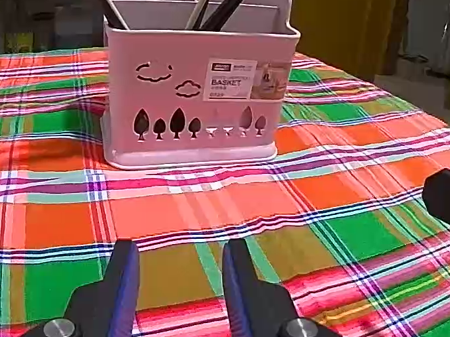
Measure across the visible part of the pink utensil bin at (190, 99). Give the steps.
Actual size ≈ 13.8 cm
Edge pixels: (109, 69), (289, 72)
Apparent size = sqrt((289 - 109)^2 + (72 - 69)^2) = 180 px
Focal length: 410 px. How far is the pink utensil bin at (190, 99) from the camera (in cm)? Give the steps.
Depth = focal length * actual size / apparent size = 410 * 13.8 / 180 = 31.4 cm
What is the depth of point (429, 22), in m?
3.31
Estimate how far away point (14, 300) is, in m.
0.19
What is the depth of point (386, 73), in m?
3.19
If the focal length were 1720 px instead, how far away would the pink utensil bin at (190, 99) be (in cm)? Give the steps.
Depth = focal length * actual size / apparent size = 1720 * 13.8 / 180 = 131.9 cm
